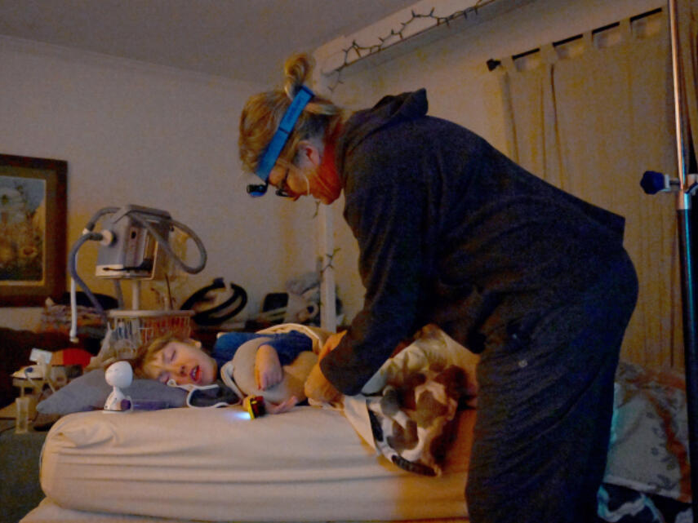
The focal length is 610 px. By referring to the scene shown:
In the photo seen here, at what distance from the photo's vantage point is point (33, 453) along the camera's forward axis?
1693 mm

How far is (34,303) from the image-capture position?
3.39 metres

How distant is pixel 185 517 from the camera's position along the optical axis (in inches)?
57.8

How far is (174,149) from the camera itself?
397 centimetres

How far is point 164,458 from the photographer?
1459 mm

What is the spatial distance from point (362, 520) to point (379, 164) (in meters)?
0.86

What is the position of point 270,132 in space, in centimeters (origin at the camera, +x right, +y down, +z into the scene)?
(-17, -28, 130)

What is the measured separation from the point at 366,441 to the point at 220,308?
2.40 metres

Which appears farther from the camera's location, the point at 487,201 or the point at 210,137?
the point at 210,137

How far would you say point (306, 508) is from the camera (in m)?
1.44

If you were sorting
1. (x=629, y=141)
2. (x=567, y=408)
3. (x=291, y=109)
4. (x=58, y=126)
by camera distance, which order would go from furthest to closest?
(x=58, y=126)
(x=629, y=141)
(x=291, y=109)
(x=567, y=408)

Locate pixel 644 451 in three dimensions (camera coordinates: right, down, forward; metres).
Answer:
(0.64, 0.41, 1.35)

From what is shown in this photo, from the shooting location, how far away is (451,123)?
1.18 meters

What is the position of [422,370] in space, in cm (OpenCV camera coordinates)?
(18, 27, 154)

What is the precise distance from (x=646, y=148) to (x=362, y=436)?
1.88 meters

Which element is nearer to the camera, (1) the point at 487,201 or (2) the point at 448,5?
(1) the point at 487,201

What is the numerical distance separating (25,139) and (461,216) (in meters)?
3.12

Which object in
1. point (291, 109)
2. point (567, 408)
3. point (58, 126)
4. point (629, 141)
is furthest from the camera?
point (58, 126)

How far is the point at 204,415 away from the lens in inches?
59.9

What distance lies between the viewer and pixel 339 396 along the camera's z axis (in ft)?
5.07

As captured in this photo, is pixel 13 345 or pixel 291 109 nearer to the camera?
pixel 291 109

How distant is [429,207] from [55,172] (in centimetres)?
302

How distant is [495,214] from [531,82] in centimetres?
217
